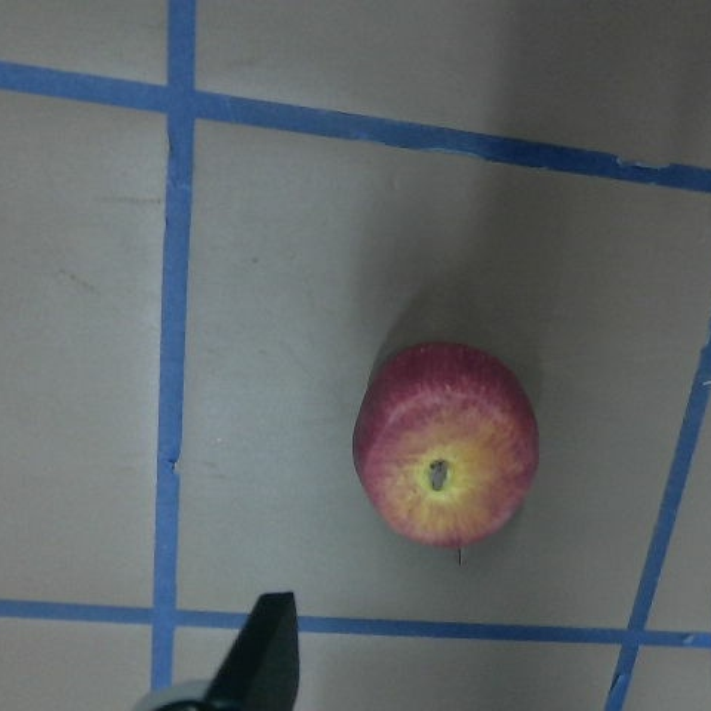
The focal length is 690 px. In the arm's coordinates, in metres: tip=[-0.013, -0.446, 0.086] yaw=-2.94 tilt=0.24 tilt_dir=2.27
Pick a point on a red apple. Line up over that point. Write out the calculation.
Red apple: pixel (446, 425)
Going straight down, the gripper lands at: (452, 433)
Offset right in the image ~ -0.002 m
Offset up in the image ~ 0.002 m
Image right, in the arm's axes = (cos(yaw), sin(yaw)) = (cos(-2.94), sin(-2.94)) = (-0.980, -0.200)
Image up, in the arm's axes = (-sin(yaw), cos(yaw)) = (0.200, -0.980)
Move = offset right * image right + offset up * image up = -0.002 * (-0.980, -0.200) + 0.002 * (0.200, -0.980) = (0.002, -0.002) m
Target = tip + move = (-0.013, -0.446) + (0.002, -0.002) = (-0.011, -0.448) m
Distance to move = sqrt(0.002**2 + (-0.002)**2) = 0.003 m
Lined up already (within 0.02 m)? 0.003 < 0.02, so yes
